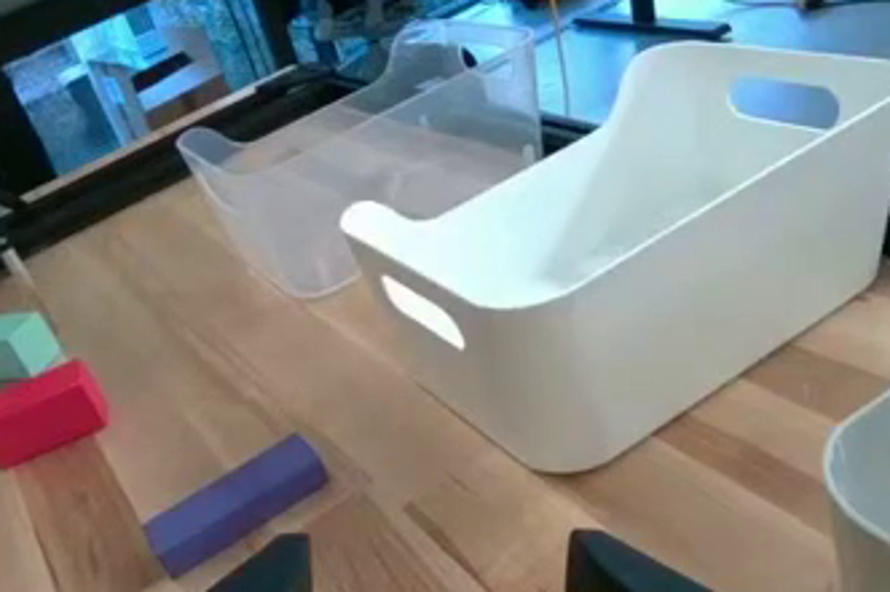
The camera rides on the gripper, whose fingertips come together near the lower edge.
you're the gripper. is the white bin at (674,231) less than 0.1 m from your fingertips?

no

